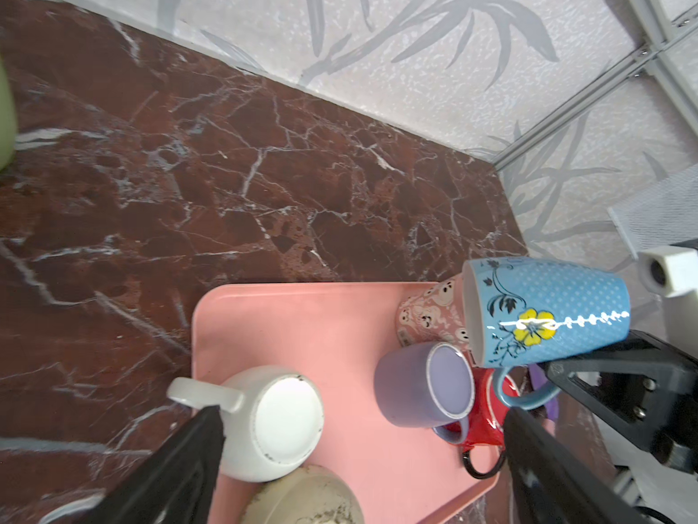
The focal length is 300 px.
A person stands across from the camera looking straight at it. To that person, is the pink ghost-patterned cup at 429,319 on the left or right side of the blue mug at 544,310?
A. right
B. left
A. right
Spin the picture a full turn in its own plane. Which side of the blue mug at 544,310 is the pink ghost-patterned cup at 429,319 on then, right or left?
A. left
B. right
A. left
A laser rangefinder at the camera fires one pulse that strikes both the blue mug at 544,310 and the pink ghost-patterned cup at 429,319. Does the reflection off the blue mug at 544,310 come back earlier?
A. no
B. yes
B. yes
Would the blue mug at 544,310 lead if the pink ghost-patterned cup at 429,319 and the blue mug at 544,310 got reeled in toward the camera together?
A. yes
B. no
A. yes
